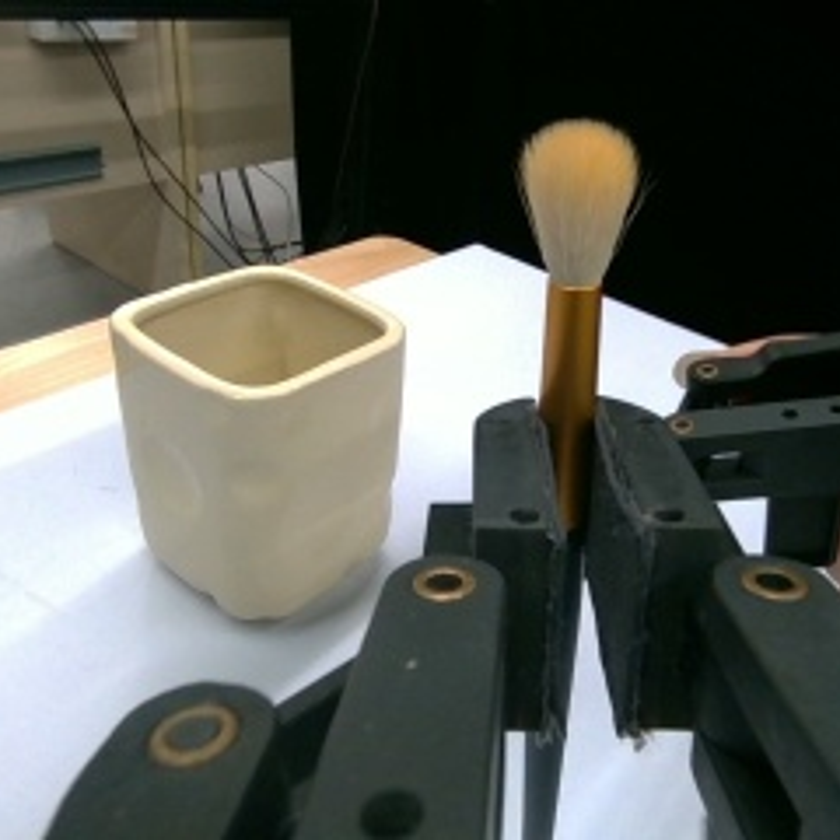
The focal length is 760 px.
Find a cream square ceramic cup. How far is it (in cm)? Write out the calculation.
Pixel: (257, 351)
Endpoints: (259, 267), (259, 617)
Size in the image = 617 − 267 = 350 px
Real size ≈ 13.4 cm
Depth = focal length × real size ÷ size in the image = 760 × 13.4 ÷ 350 = 29.1 cm
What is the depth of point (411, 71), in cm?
133.1
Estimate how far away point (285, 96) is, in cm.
166.9
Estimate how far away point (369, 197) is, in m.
1.510
